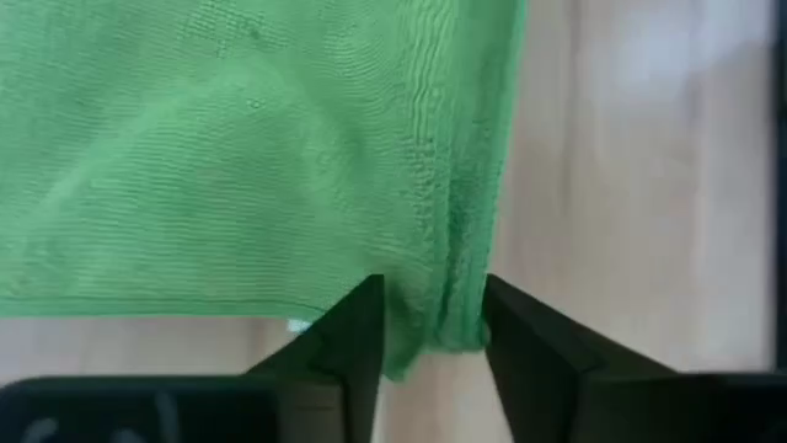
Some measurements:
Left or right of the claw is the green cloth @ (252,142)?
left

Tool tip moves 5.8 centimetres along its heading. Still short of the green cloth @ (252,142) afterwards? (Y/N)
N

vertical offset, wrist-cam image, gripper line to the green cloth @ (252,142)
Measure in cm.
3.7 up

